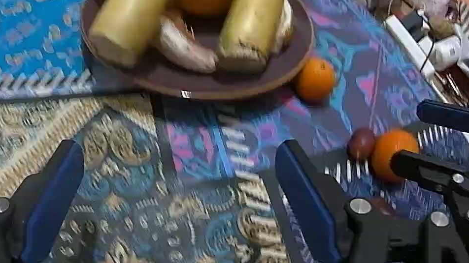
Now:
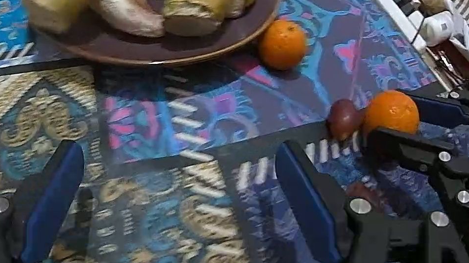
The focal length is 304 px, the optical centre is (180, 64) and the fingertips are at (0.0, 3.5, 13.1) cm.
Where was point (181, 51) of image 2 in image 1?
[230, 85]
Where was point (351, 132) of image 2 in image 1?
[369, 154]
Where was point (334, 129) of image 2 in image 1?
[353, 150]
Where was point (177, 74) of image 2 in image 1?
[226, 104]
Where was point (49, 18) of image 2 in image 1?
[114, 52]
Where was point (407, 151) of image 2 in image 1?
[424, 173]
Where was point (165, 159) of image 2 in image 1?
[221, 179]
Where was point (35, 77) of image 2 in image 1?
[95, 103]
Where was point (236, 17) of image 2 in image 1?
[276, 55]
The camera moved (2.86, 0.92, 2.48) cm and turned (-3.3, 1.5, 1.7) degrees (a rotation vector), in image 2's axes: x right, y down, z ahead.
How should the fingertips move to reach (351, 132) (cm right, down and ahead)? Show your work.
Match in image 1: (369, 154)
Lens distortion: too large to triangulate
Estimated depth ≈ 15.3 cm
Right of the camera ≈ 10.0 cm
Down from the camera ≈ 3.9 cm
Offset = (right, down, depth) - fingertips = (10.0, 3.9, 15.3) - (0.0, 3.5, 13.1) = (10.0, 0.4, 2.2) cm
Would the fingertips close on that exact spot? no
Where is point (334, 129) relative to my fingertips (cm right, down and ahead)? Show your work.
Match in image 1: (353, 150)
Lens distortion: too large to triangulate
Estimated depth ≈ 15.5 cm
Right of the camera ≈ 8.8 cm
Down from the camera ≈ 3.7 cm
Offset = (right, down, depth) - fingertips = (8.8, 3.7, 15.5) - (0.0, 3.5, 13.1) = (8.8, 0.2, 2.4) cm
Would the fingertips close on that exact spot? no
